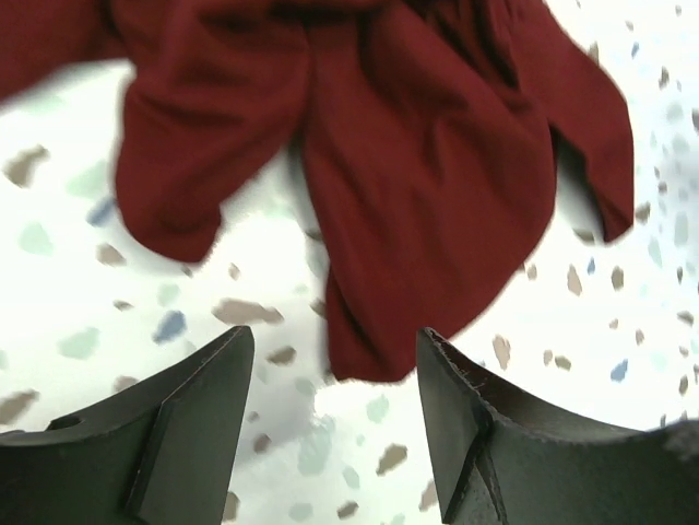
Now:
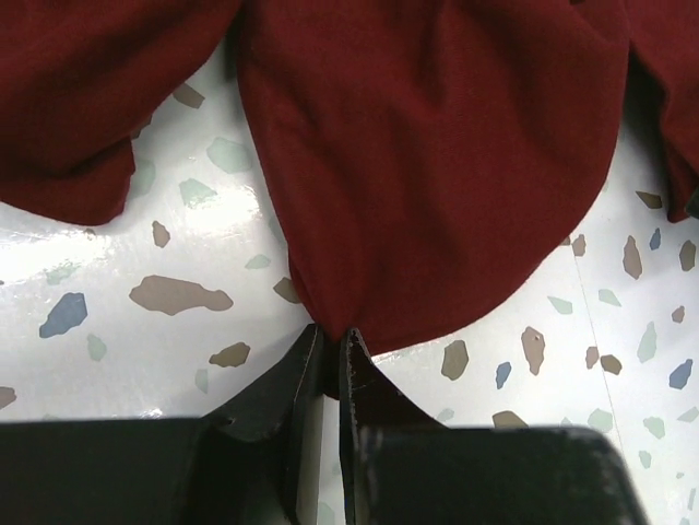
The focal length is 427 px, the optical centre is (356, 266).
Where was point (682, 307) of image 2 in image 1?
[616, 319]
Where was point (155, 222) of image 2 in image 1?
[229, 261]
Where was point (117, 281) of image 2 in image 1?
[204, 303]
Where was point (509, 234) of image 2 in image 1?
[477, 264]
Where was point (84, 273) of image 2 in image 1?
[183, 297]
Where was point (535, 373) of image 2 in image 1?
[504, 368]
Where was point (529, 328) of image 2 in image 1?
[498, 335]
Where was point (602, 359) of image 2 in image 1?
[556, 358]
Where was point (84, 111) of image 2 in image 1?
[201, 191]
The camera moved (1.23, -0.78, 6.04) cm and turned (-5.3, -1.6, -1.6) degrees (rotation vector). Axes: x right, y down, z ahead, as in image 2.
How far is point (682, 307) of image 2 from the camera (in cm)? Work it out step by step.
Match in image 1: (616, 319)
Lens distortion: small
With the camera's turn undone = (616, 319) rotated by (5.3, 1.6, 1.6) degrees = (629, 287)
Disparity in x = 629 − 682 = -53 px
Pixels from centre = 629 − 356 = 273 px
Depth = (focal length × move right − pixels from centre × move ahead) / disparity = (427 × 1.23 − 273 × 6.04) / (-53) = (525.21 − 1648.92) / (-53) = -1123.71 / (-53) = 21.2 cm
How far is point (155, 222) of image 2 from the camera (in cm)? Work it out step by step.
Match in image 1: (229, 261)
Lens distortion: small
With the camera's turn undone = (229, 261) rotated by (5.3, 1.6, 1.6) degrees = (242, 218)
Disparity in x = 242 − 155 = 87 px
Pixels from centre = 242 − 356 = -114 px
Depth = (focal length × move right − pixels from centre × move ahead) / disparity = (427 × 1.23 − (-114) × 6.04) / 87 = (525.21 − (-688.56)) / 87 = 1213.77 / 87 = 14.0 cm
